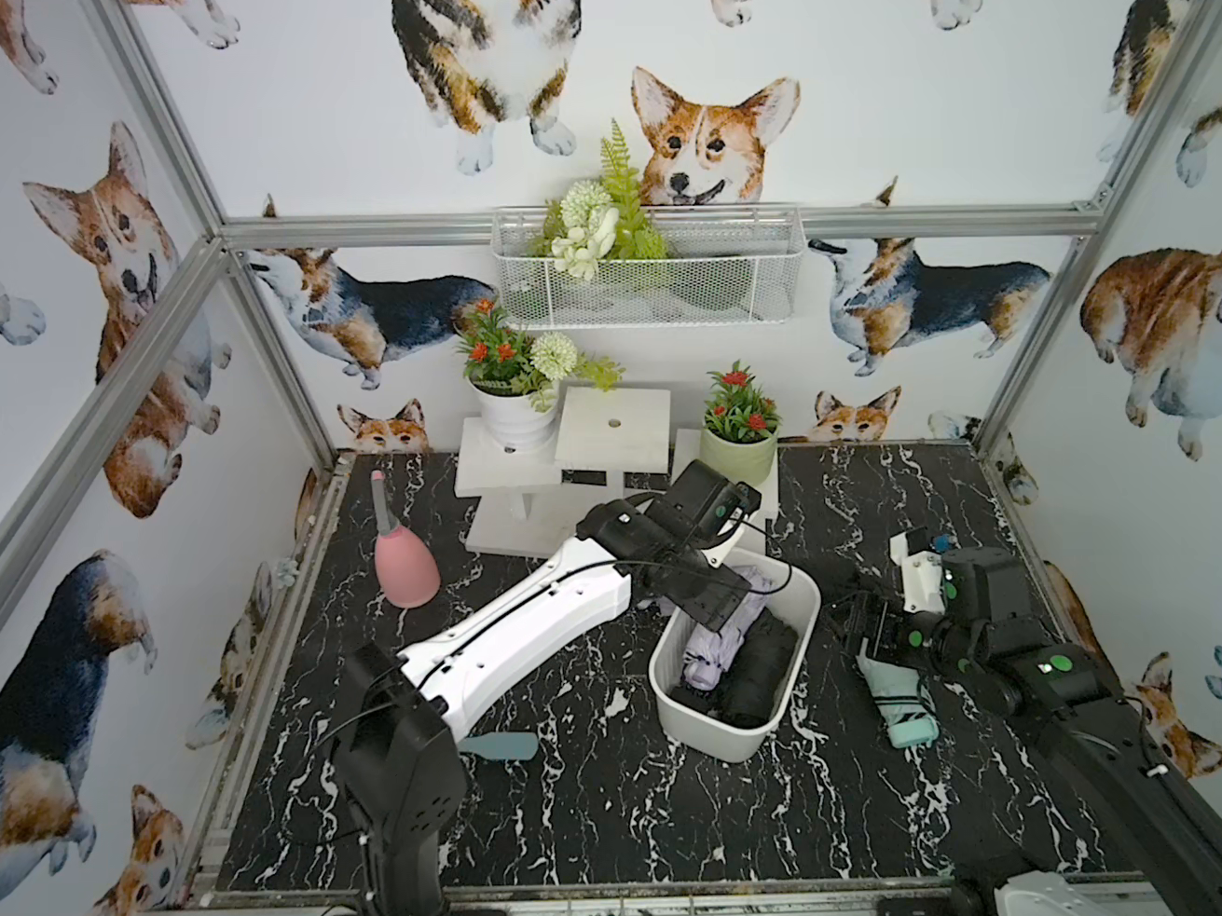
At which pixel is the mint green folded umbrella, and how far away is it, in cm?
(898, 692), 90.1 cm
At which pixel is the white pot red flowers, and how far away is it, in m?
(513, 385), 0.905 m
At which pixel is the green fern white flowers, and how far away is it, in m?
(593, 221), 0.807 m
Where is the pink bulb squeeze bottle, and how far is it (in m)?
(408, 575), 0.998 m
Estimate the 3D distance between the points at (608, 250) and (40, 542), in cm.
62.6
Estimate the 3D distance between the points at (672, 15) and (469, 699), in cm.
77.1
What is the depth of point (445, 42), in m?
0.795
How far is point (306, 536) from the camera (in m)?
1.189
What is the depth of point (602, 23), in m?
0.787
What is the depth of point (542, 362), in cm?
91.8
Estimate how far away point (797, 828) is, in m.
0.834
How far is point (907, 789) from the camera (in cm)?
86.4
